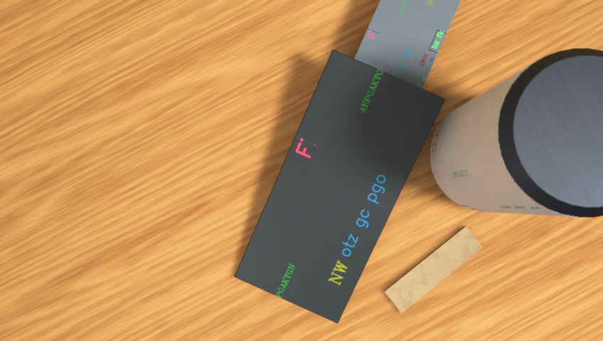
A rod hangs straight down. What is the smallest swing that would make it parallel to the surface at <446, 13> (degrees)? 90°
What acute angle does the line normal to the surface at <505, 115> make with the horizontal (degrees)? 45°
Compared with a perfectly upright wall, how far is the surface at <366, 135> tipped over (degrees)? 77°
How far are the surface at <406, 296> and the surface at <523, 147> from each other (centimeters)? 14 centimeters
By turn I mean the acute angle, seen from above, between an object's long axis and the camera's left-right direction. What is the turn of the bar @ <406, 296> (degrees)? 38°
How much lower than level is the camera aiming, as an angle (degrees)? 87°
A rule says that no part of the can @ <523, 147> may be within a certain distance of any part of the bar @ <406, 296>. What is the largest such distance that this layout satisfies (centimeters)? 1 centimeter
